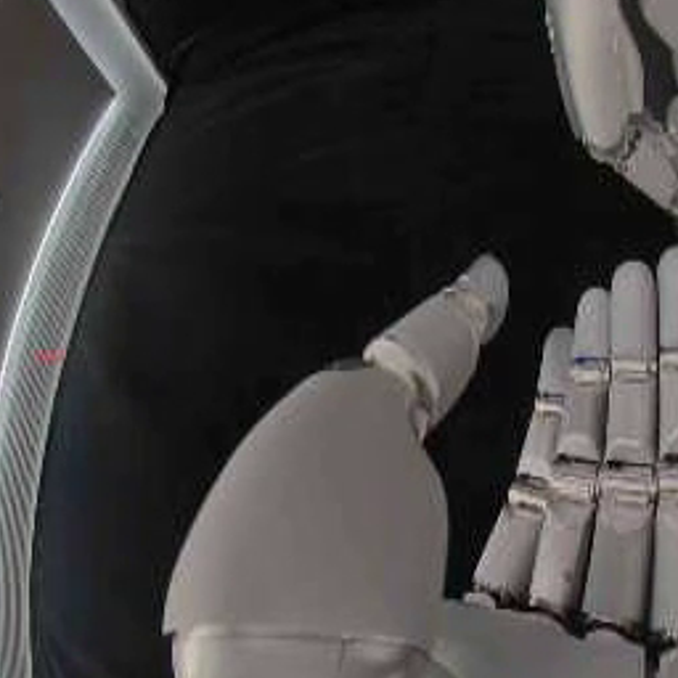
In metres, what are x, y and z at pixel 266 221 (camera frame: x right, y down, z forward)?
(-0.191, -0.238, 0.924)

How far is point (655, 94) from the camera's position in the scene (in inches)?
10.63

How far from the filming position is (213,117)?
1367 millimetres

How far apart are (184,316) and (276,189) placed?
1.161ft

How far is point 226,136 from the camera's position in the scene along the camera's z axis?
48.81 inches

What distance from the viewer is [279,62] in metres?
1.240

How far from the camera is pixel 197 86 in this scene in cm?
152.7

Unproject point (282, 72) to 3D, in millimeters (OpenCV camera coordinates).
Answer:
(-242, -747, 1200)

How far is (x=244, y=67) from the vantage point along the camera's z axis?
1368 millimetres

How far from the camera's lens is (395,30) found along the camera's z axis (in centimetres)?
97.2

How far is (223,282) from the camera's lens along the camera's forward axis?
3.010 ft

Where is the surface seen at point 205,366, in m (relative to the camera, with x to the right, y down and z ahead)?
(-0.313, 0.044, 0.839)

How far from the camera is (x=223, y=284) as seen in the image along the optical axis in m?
0.913
